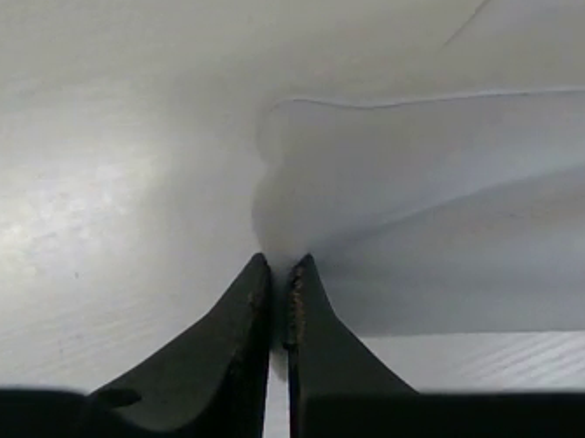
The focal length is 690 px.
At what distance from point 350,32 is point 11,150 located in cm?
15.5

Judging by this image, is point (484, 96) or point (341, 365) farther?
point (484, 96)

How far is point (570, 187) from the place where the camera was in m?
0.317

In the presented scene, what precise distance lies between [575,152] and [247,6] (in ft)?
0.541

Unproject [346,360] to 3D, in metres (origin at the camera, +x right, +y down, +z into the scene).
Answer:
(0.007, 0.018, 0.089)

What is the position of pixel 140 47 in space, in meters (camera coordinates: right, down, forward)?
(-0.065, -0.074, 0.293)

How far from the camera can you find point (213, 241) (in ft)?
1.004

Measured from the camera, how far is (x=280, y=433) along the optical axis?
0.043 metres

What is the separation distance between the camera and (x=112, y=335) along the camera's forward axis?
30.5cm

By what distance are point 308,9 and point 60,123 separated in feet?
0.388

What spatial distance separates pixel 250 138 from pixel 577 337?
186mm

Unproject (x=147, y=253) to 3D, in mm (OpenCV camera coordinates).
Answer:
(-63, 15, 303)

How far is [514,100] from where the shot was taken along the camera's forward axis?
0.310 m

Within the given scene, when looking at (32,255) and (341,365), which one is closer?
(341,365)

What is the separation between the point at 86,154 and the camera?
29.5 cm

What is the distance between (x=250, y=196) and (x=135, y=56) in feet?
0.256

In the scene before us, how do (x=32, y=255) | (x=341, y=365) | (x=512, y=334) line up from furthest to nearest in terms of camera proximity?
(x=512, y=334), (x=32, y=255), (x=341, y=365)

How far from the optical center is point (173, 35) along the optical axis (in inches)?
11.57

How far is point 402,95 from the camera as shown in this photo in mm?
303

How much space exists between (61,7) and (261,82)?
89mm

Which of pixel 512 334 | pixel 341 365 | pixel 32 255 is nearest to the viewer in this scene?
pixel 341 365

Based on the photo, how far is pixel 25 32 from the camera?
0.286 m
